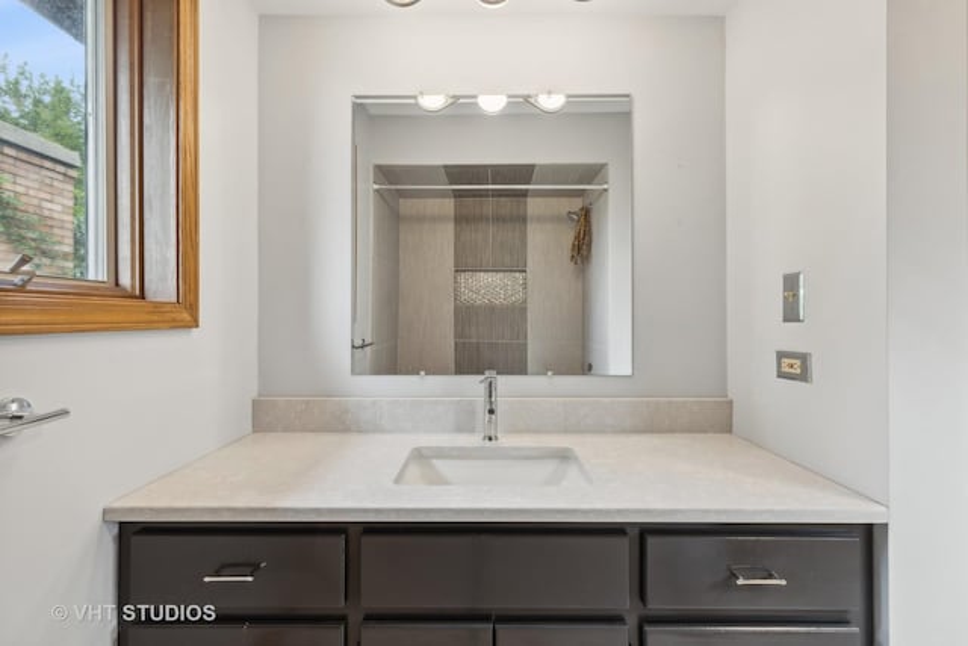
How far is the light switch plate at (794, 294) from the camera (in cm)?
135.3
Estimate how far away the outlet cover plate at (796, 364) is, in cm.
136.1
